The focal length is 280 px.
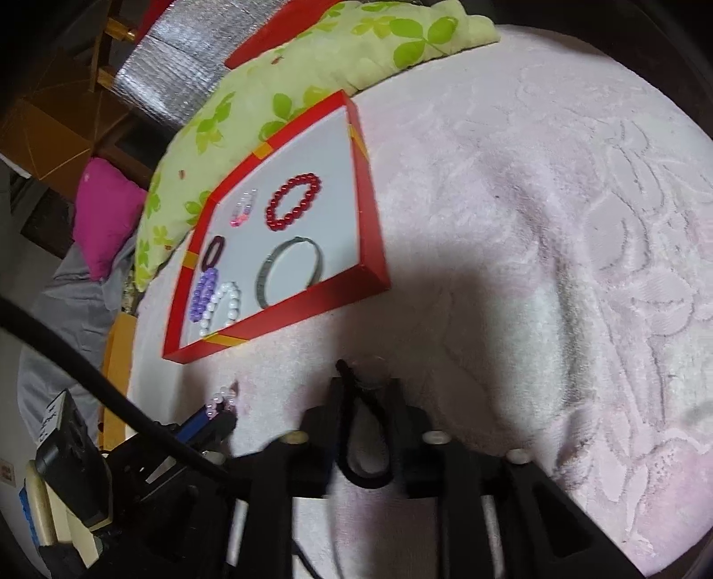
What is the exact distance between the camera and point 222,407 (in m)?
0.193

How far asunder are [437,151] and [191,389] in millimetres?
321

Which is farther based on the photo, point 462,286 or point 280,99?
point 280,99

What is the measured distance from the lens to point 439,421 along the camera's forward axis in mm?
115

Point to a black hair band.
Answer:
[366,441]

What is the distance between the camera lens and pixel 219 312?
24.6 cm

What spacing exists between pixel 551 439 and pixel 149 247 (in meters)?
0.696

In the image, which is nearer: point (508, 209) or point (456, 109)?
point (508, 209)

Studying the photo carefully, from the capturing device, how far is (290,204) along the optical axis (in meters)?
0.235

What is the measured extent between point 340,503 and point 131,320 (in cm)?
71.5

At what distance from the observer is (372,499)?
11.7 centimetres

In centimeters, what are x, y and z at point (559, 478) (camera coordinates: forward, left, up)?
(7.7, -8.4, -6.9)

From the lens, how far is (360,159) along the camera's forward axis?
0.183 m

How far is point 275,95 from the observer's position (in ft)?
0.904

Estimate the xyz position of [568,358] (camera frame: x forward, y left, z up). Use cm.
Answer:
(9.3, -9.0, -1.9)

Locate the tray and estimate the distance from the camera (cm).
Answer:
(284,321), 17.8 cm

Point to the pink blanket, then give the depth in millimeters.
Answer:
(557, 222), 113 millimeters

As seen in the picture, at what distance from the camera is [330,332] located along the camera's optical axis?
16.5 cm

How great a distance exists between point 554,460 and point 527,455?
39mm
